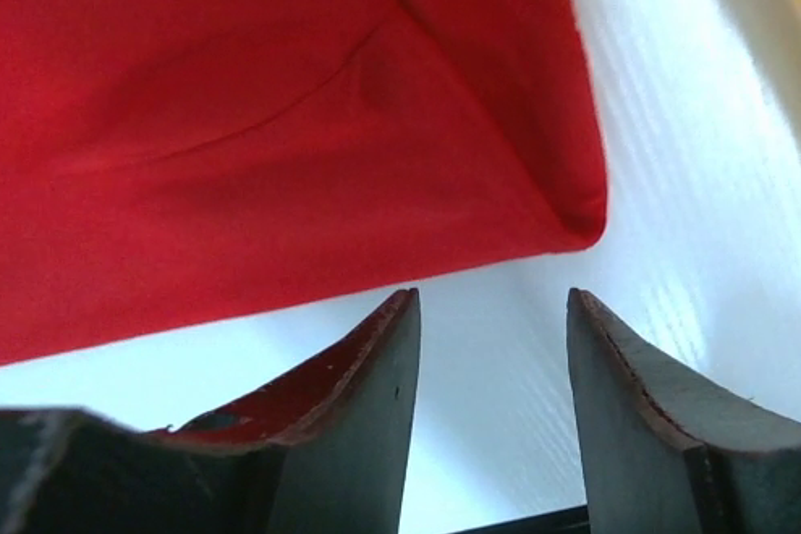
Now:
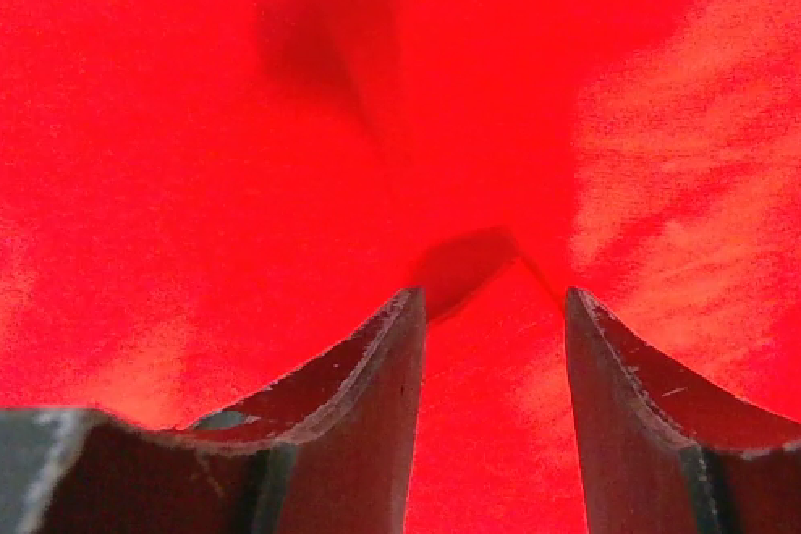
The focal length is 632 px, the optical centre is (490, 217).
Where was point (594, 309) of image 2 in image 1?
on the gripper
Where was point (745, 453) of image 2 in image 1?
on the gripper
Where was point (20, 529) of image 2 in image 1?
on the gripper
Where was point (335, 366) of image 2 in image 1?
on the gripper
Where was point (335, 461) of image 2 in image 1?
on the gripper
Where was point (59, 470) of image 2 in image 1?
on the gripper
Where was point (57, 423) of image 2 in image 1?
on the gripper
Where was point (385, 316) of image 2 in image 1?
on the gripper
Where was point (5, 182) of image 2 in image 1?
out of view
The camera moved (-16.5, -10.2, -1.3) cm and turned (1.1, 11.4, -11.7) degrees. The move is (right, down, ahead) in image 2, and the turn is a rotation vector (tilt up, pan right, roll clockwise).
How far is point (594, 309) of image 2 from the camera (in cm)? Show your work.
Same point in image 1: it moves with the camera, so can't triangulate
Estimated depth ≈ 12.5 cm
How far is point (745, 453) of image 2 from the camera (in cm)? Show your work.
Same point in image 1: it moves with the camera, so can't triangulate
Estimated depth ≈ 4.2 cm
